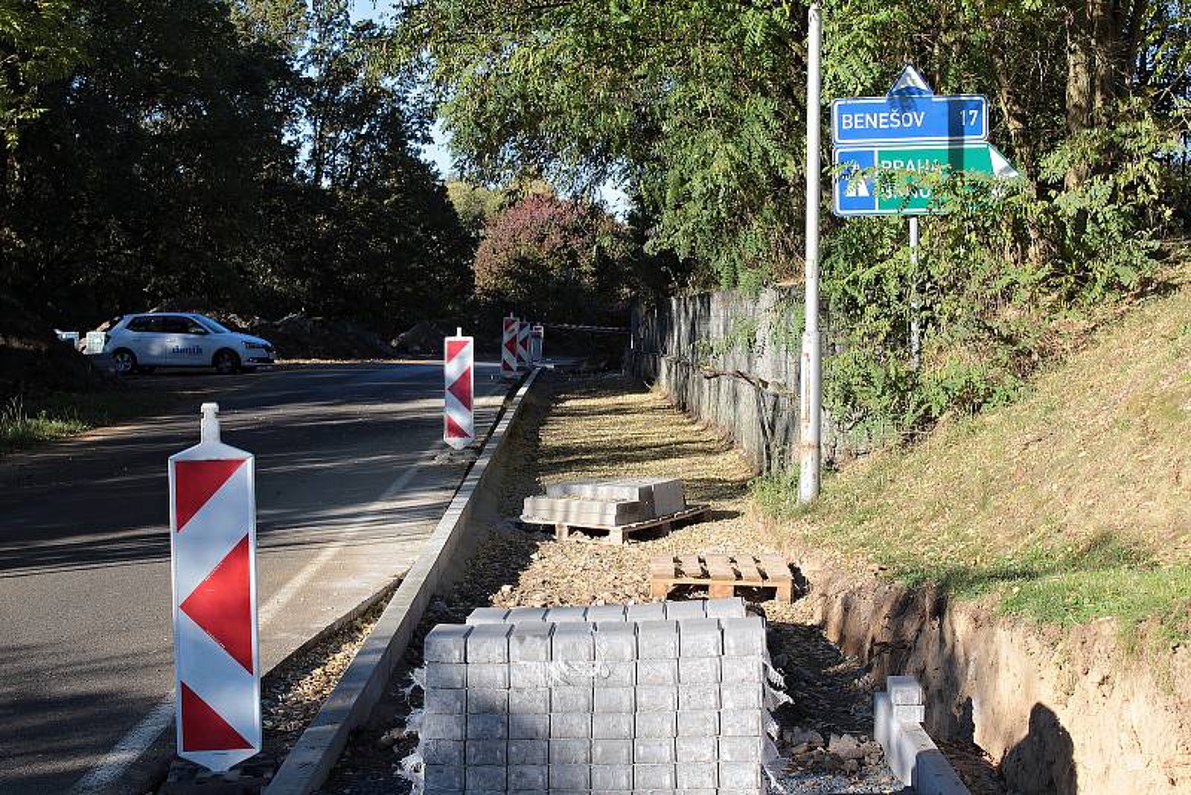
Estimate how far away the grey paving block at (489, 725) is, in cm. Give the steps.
Edge pixels: (466, 727), (507, 727)
Actual span ≈ 14.6 cm
Span in the image = 507 - 466 = 41 px
Focal length ≈ 1340 px
Depth = focal length · actual span / span in the image = 1340 · 14.6 / 41 = 477.2 cm
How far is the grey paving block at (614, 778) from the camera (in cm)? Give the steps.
Edge pixels: (591, 779), (632, 779)
Actual span ≈ 14.7 cm
Span in the image = 632 - 591 = 41 px
Depth = focal length · actual span / span in the image = 1340 · 14.7 / 41 = 480.4 cm
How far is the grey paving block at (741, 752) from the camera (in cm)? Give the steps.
Edge pixels: (717, 748), (764, 750)
Actual span ≈ 16.7 cm
Span in the image = √((764 - 717)² + (750 - 748)²) = 47 px
Depth = focal length · actual span / span in the image = 1340 · 16.7 / 47 = 476.1 cm
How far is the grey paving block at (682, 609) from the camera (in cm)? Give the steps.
Edge pixels: (666, 611), (705, 609)
Actual span ≈ 16.2 cm
Span in the image = √((705 - 666)² + (611 - 609)²) = 39 px
Depth = focal length · actual span / span in the image = 1340 · 16.2 / 39 = 556.6 cm
